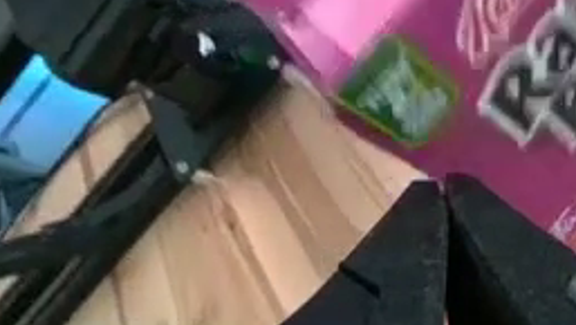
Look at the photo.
So how far is the surface at (x=211, y=57) from the surface at (x=467, y=133)? Tell me briefly.
About 45.5 centimeters.
Of the surface at (x=467, y=133) and the surface at (x=146, y=164), which lies nearer to the camera? Tell me briefly.
The surface at (x=467, y=133).
The surface at (x=482, y=52) or the surface at (x=350, y=160), which one's closer? Tell me briefly.
The surface at (x=482, y=52).
